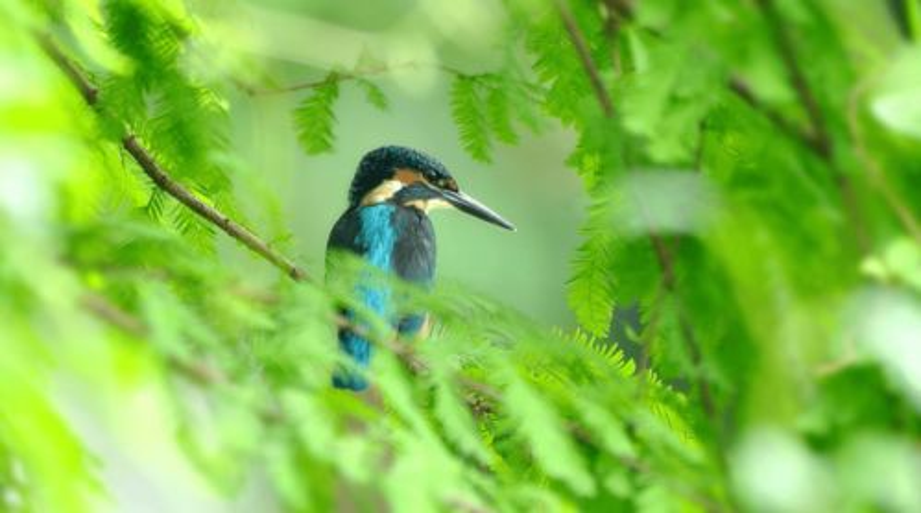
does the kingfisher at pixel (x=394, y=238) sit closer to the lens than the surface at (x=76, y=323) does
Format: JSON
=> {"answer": false}
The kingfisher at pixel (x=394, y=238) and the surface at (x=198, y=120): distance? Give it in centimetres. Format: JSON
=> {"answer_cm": 33.3}
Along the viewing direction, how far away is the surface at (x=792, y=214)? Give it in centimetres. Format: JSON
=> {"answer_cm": 74.2}
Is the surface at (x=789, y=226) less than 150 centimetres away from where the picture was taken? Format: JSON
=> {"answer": true}
